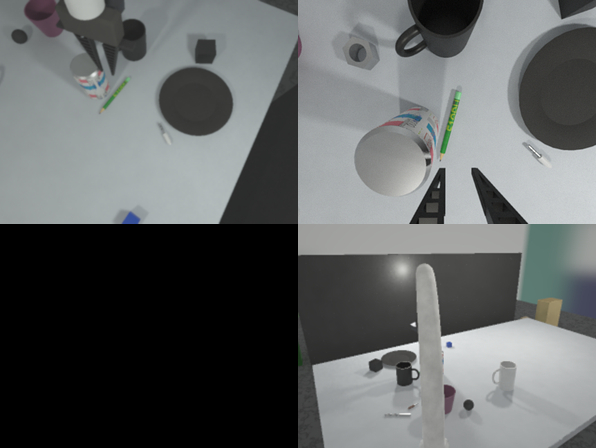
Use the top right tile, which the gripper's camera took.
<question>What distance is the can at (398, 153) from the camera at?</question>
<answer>11.2 cm</answer>
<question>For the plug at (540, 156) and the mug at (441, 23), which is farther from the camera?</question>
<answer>The plug</answer>
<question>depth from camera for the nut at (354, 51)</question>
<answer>20.4 cm</answer>
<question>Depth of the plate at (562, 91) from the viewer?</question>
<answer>22.0 cm</answer>
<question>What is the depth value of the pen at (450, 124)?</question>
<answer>22.4 cm</answer>
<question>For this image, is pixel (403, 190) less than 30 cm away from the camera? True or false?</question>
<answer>True</answer>
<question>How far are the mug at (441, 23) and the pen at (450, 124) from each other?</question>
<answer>15.1 cm</answer>
